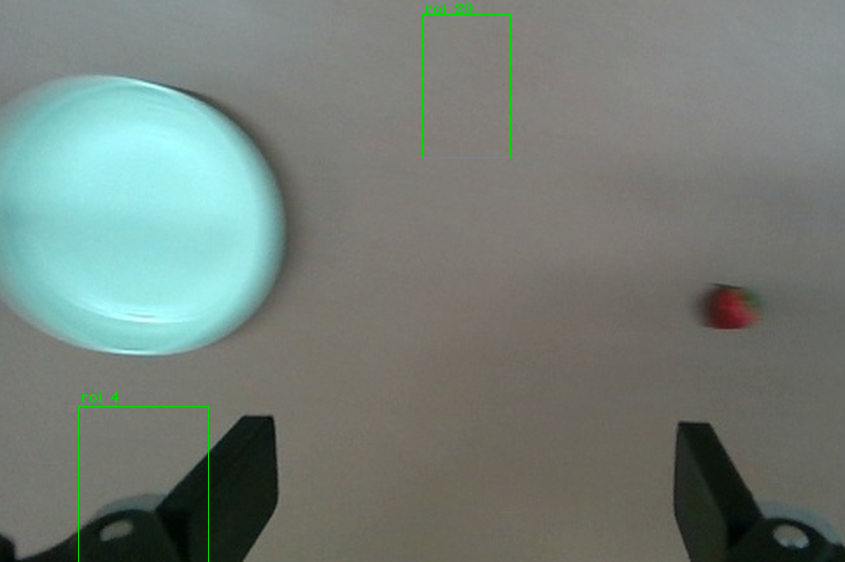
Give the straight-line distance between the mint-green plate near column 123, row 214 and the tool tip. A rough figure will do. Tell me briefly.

43 cm in a straight line.

